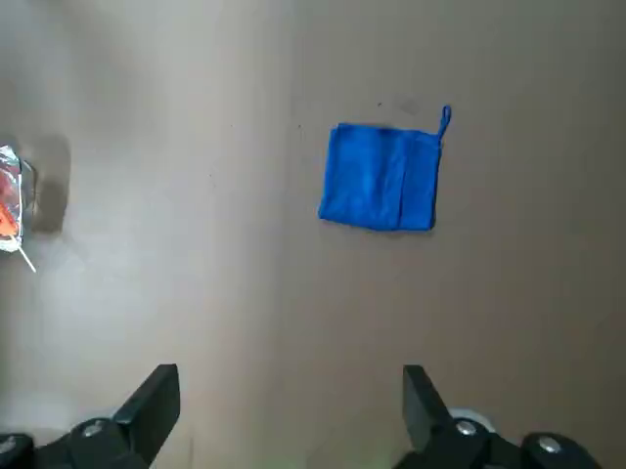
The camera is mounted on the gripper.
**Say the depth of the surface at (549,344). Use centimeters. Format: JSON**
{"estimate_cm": 60.7}

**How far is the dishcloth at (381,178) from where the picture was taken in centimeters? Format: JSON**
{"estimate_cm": 57.1}

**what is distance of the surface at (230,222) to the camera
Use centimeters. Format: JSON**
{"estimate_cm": 59.3}

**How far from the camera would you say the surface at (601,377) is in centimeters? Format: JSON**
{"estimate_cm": 61.2}

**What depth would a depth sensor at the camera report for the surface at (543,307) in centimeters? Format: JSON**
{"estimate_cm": 59.8}

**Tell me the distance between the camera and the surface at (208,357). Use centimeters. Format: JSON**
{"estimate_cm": 62.6}

